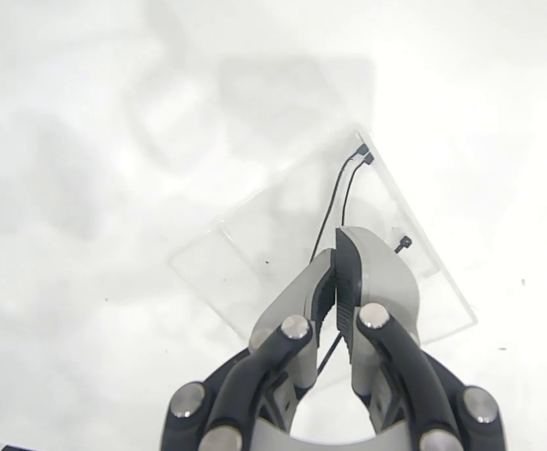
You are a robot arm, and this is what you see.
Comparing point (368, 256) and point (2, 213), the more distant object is point (2, 213).
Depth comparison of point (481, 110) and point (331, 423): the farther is point (331, 423).
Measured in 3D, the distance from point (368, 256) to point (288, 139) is 7.1 centimeters.
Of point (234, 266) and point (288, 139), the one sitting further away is point (234, 266).
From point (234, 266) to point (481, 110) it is 14.4 centimeters.
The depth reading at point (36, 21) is 15.2 centimeters.
